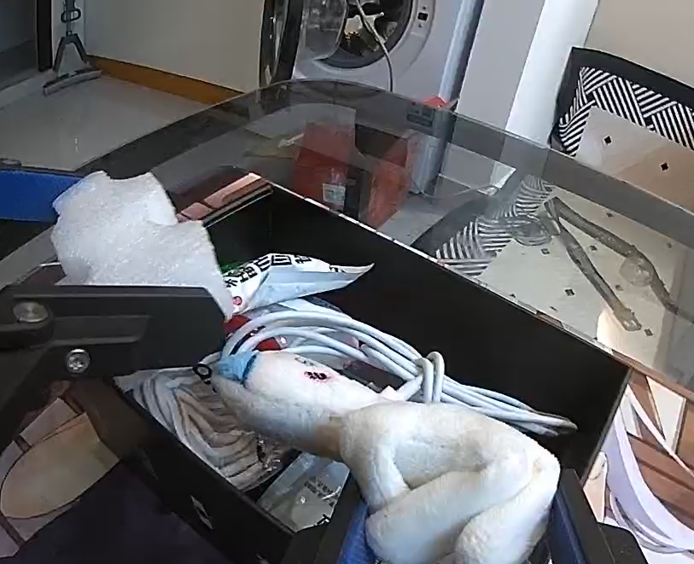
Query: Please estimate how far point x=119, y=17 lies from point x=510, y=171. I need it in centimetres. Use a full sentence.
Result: The real-world distance between point x=119, y=17 and point x=510, y=171 is approximately 193.5 cm.
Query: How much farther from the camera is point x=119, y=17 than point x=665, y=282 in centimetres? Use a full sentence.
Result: Along the depth axis, point x=119, y=17 lies beyond point x=665, y=282 by 139.8 cm.
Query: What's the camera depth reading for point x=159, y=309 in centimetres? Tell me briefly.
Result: Point x=159, y=309 is at a depth of 10.7 cm.
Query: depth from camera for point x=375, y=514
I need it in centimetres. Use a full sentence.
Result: In this image, the depth of point x=375, y=514 is roughly 9.9 cm.
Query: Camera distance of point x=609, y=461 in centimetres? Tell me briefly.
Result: The distance between the lens and point x=609, y=461 is 21.3 cm.
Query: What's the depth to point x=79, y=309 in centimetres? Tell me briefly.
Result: Point x=79, y=309 sits 9.5 cm from the camera.
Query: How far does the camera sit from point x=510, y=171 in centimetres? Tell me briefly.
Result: The depth of point x=510, y=171 is 49.8 cm.
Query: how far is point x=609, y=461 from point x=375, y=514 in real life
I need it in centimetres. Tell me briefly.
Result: The estimated distance from point x=609, y=461 to point x=375, y=514 is 16.7 cm.
